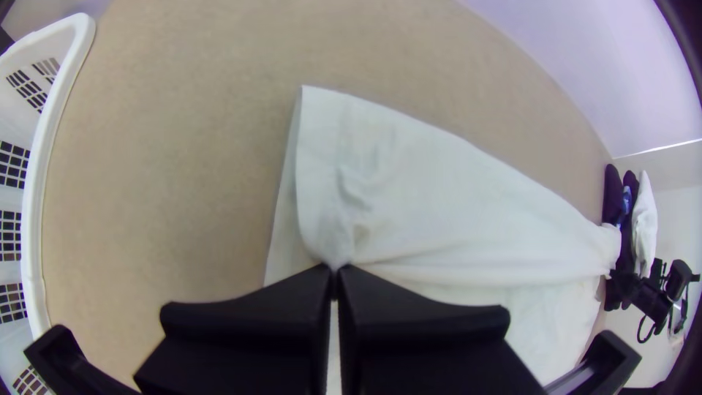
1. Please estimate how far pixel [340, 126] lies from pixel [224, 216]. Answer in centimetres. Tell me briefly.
About 8.3 cm, straight-line.
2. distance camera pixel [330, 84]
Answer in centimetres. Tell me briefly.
Approximately 15.1 cm.
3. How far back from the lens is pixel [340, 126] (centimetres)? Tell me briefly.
Looks like 14.3 cm.
